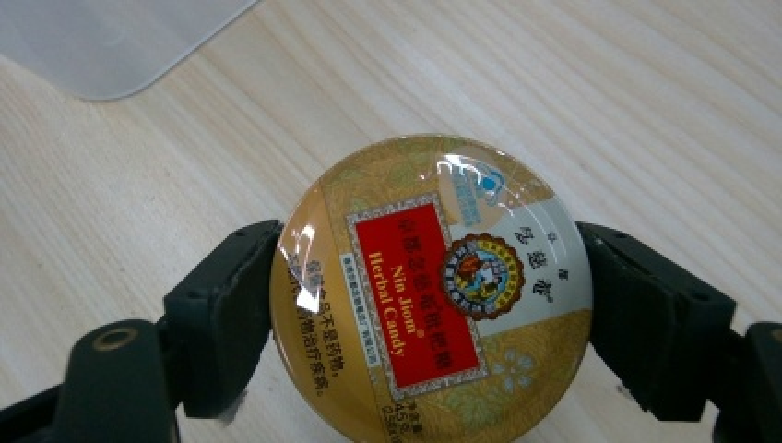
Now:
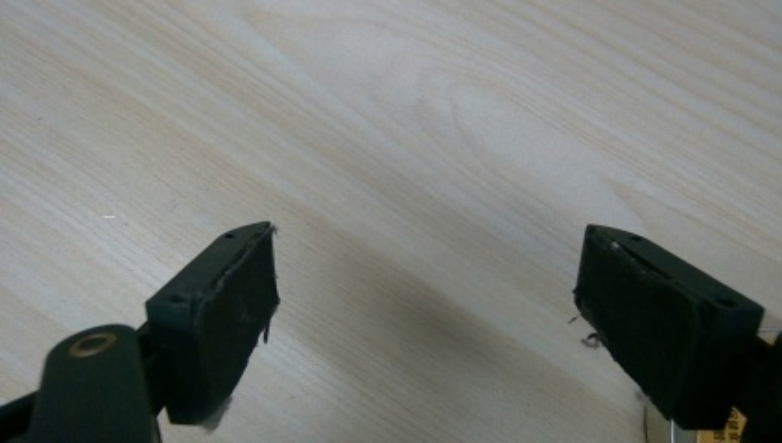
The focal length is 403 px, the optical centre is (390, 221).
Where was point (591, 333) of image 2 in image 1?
out of view
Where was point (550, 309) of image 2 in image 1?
out of view
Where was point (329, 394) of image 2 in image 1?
out of view
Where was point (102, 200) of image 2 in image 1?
out of view
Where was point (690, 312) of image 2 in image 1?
on the gripper
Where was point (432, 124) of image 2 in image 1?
out of view
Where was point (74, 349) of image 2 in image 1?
on the gripper
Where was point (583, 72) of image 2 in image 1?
out of view
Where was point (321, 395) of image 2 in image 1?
out of view
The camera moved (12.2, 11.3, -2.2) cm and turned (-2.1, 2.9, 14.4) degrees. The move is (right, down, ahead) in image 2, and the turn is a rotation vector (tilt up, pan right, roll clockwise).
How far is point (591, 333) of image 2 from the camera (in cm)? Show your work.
Match in image 1: out of view, so can't triangulate
Depth by eye ~ 14.3 cm
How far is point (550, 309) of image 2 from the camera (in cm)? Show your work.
Match in image 1: out of view, so can't triangulate
Depth by eye ~ 14.4 cm
